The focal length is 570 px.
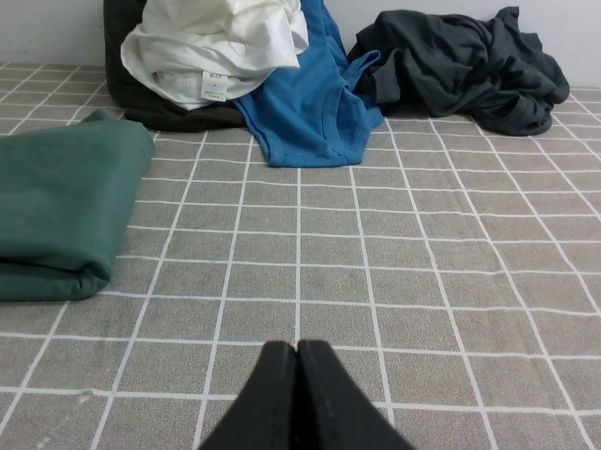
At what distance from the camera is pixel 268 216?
0.450 metres

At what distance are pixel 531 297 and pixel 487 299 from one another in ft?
0.098

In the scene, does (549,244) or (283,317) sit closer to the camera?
(283,317)

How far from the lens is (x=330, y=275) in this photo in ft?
1.283

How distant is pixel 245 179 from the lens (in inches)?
19.70

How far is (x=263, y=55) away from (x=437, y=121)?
0.208m

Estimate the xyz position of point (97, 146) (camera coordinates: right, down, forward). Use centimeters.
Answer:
(-15.4, -6.0, 42.8)

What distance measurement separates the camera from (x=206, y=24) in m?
0.551

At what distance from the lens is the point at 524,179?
0.525 meters

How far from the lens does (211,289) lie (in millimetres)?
371

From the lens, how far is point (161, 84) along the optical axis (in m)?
0.553

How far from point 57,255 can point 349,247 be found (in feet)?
0.656

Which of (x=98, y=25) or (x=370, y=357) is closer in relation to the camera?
(x=370, y=357)

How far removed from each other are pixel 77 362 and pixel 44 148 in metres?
0.187

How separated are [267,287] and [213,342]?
61 mm

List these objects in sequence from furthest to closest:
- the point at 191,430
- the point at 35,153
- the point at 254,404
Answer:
the point at 35,153 → the point at 191,430 → the point at 254,404

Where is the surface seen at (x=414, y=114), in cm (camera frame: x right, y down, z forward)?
(12.6, -12.3, 63.8)

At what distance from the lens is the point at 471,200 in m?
0.487

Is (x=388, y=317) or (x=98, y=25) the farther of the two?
(x=98, y=25)

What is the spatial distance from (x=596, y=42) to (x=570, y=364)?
1.714 feet

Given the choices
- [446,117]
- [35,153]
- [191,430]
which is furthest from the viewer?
[446,117]

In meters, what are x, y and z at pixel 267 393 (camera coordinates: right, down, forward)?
(-0.005, 0.027, 0.091)

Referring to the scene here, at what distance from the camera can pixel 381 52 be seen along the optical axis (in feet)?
1.914
